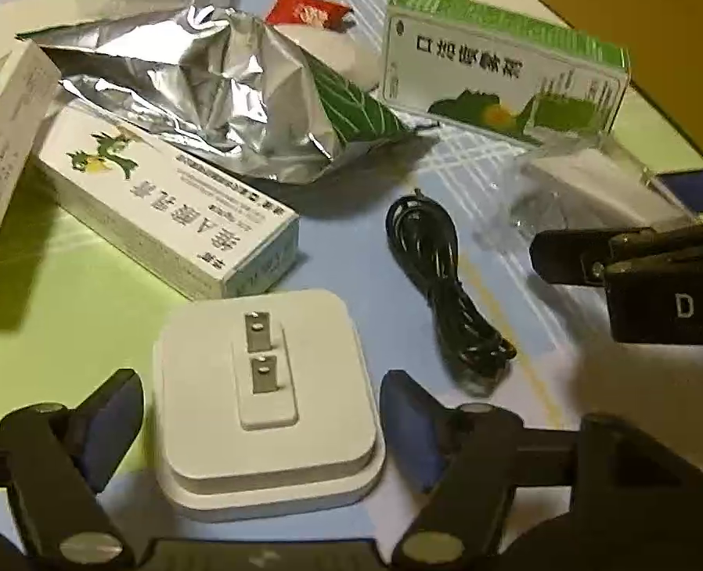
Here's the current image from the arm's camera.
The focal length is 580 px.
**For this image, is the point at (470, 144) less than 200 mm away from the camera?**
no

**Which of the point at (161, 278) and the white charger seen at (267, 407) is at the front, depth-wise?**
white charger seen at (267, 407)

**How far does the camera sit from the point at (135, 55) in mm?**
225

